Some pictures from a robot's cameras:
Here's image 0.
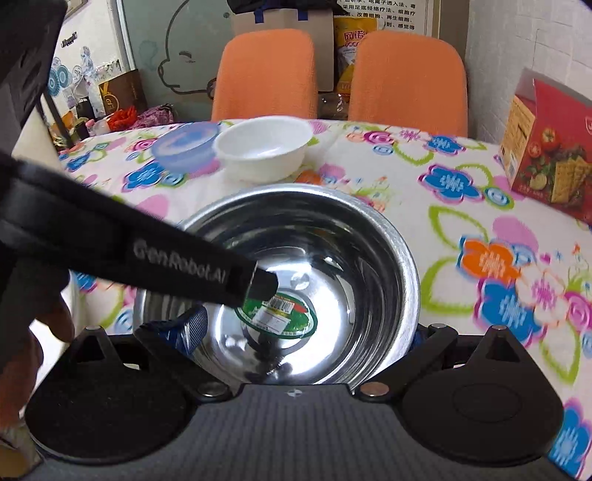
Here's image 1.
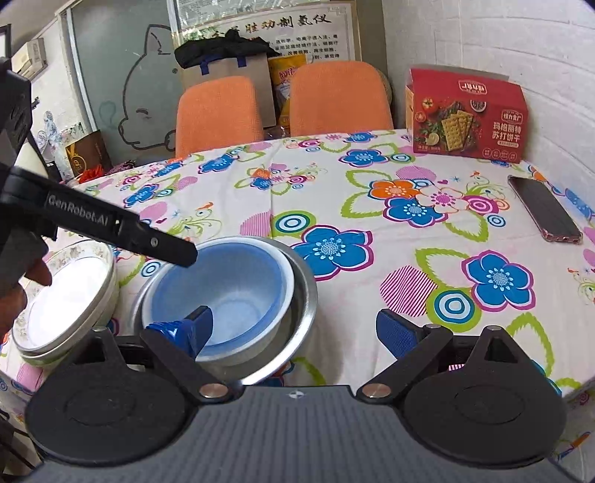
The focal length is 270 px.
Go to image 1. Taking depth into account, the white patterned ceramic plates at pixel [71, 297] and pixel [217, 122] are 85.8 cm apart.
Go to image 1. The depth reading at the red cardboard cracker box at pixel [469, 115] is 37.5 cm.
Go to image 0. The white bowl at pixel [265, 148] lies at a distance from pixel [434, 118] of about 62.8 cm.
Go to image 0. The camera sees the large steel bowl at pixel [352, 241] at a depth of 14.1 cm.
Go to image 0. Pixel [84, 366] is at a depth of 5.2 cm.
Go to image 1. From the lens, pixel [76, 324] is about 18.5 cm away.
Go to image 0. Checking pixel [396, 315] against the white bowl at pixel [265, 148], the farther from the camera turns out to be the white bowl at pixel [265, 148].
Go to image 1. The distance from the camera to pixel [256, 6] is 100.2 cm.
